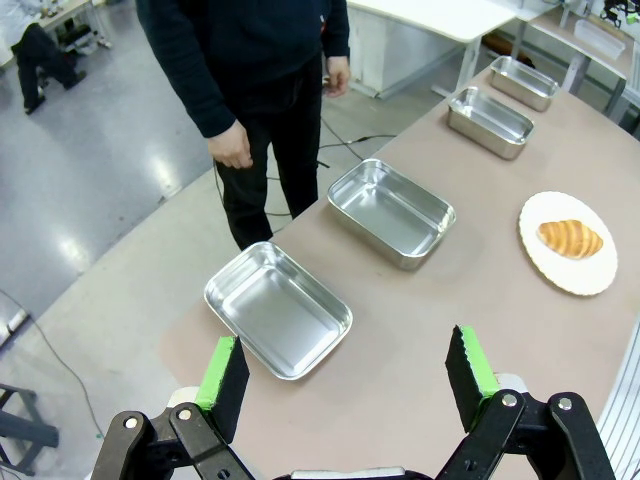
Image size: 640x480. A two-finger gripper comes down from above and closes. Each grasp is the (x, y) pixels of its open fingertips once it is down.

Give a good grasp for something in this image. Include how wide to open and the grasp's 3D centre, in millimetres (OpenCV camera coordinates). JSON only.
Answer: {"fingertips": [[234, 350], [256, 329]], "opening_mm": 42, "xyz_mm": [-102, 128, 474]}

